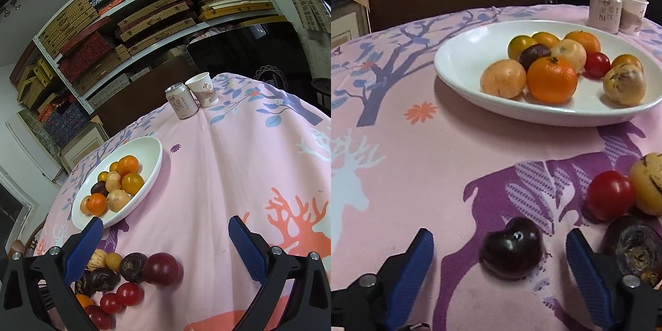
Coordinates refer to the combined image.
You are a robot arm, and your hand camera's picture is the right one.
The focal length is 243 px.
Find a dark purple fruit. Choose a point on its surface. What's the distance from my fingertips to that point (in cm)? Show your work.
Where the fingertips would meet: at (498, 235), depth ≈ 13.1 cm
Dark purple fruit: at (512, 248), depth ≈ 11.3 cm
Ahead = object depth − fingertip depth = 11.3 − 13.1 = -1.8 cm
Right of the fingertips ≈ 0.7 cm
Down from the fingertips ≈ 0.2 cm
Distance = √(ahead² + right² + down²) = √((-1.8)² + 0.7² + 0.2²) = 1.9 cm
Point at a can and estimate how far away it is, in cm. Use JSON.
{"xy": [604, 10], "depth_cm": 35.0}
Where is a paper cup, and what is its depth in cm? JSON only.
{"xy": [633, 14], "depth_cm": 35.6}
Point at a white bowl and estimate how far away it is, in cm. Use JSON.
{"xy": [463, 71], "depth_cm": 24.4}
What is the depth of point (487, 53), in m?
0.282
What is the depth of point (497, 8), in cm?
48.4
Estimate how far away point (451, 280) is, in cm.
12.3
